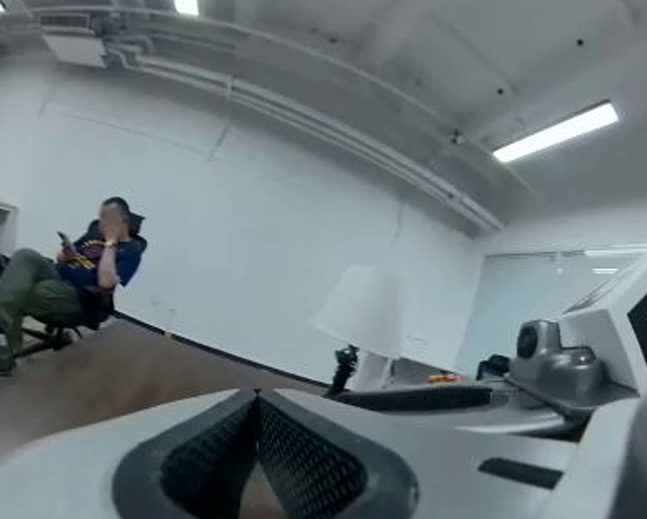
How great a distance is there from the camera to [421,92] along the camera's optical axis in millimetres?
2829

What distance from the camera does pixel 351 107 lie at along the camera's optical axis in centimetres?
294.0

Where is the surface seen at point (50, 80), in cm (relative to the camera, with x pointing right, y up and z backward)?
(-347.4, 260.5, -168.3)

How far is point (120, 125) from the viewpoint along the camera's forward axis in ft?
6.93

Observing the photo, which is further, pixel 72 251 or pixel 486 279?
pixel 486 279

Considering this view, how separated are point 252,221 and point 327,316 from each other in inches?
91.01

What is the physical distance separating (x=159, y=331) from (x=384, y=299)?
8.504 feet

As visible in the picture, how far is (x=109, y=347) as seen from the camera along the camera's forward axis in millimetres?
375

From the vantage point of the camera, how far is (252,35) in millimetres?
2229

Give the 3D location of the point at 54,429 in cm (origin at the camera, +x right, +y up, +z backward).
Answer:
(-29.1, -20.3, -14.3)

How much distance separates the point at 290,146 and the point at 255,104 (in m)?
0.67

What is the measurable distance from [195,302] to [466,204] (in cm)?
339.1

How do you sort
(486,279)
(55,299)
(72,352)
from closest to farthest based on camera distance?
1. (72,352)
2. (55,299)
3. (486,279)

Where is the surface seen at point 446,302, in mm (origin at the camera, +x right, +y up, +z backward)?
(1688, -572, -3427)

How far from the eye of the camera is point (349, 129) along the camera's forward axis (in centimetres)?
248.7

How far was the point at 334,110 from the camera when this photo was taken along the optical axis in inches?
113.12

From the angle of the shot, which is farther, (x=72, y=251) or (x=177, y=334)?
(x=177, y=334)

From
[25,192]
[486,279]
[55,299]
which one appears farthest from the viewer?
[486,279]

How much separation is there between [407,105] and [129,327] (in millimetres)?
3472

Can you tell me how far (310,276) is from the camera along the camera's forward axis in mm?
2852

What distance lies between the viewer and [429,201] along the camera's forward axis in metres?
3.53

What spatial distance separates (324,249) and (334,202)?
0.58 m

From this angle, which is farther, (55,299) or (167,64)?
(167,64)
